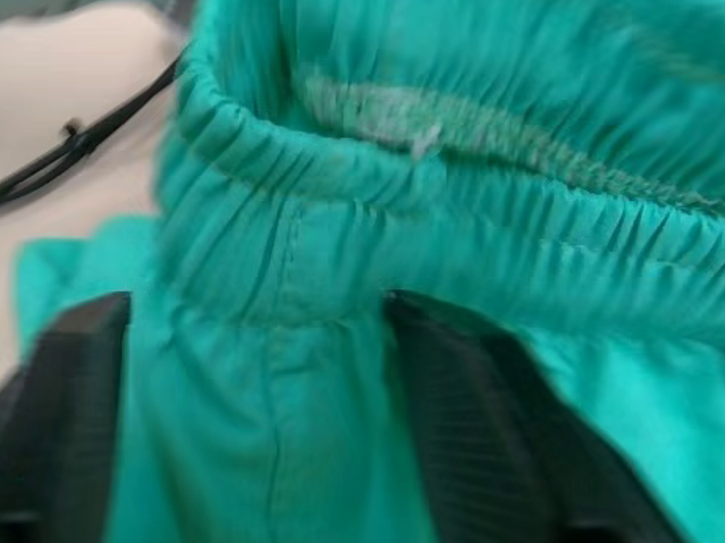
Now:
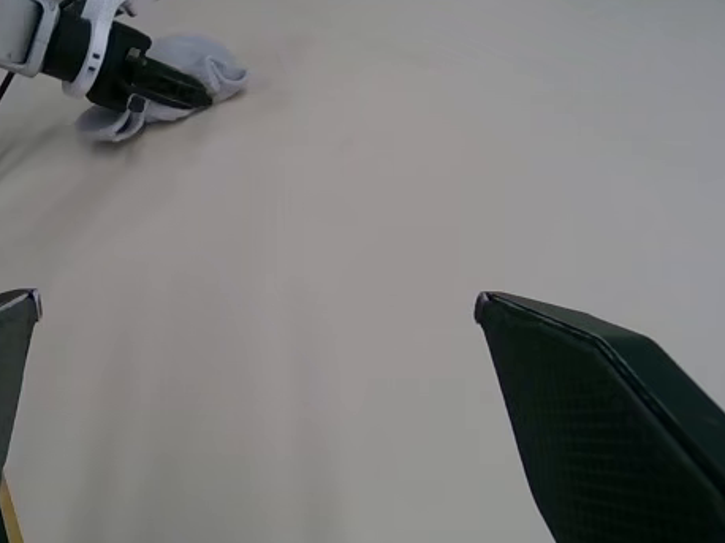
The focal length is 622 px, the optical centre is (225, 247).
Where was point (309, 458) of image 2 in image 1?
out of view
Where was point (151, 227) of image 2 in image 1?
hidden
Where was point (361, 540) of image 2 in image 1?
out of view
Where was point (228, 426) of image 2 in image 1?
out of view
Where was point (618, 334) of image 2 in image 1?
on the gripper
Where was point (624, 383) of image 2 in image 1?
on the gripper
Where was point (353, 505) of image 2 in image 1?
out of view
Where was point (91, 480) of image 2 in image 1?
out of view
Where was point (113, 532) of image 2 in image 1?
out of view
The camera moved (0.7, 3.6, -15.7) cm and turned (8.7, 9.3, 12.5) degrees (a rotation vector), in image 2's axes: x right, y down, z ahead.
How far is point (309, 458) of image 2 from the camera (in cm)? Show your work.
Match in image 1: out of view, so can't triangulate
Depth ≈ 25.1 cm
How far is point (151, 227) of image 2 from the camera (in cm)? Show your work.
Match in image 1: hidden, so can't triangulate
Depth ≈ 40.7 cm
